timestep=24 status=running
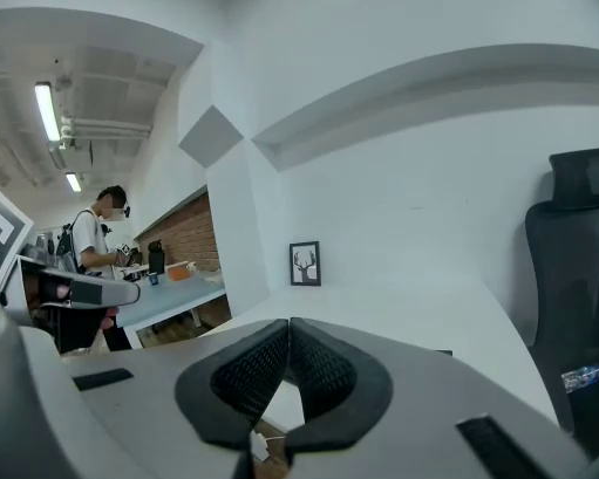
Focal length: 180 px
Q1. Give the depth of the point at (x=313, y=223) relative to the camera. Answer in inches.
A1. 31.5 inches

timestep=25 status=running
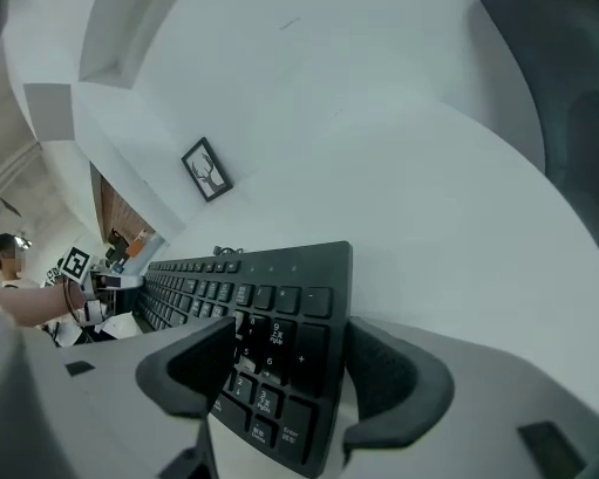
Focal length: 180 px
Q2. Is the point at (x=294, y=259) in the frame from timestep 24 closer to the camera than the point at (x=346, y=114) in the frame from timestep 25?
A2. no

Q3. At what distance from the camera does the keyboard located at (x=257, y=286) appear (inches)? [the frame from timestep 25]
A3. 4.5 inches

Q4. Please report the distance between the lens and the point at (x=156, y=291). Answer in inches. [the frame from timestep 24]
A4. 40.9 inches

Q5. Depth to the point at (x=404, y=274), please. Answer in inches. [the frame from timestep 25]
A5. 5.0 inches

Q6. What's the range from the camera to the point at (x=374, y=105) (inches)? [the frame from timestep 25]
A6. 12.5 inches

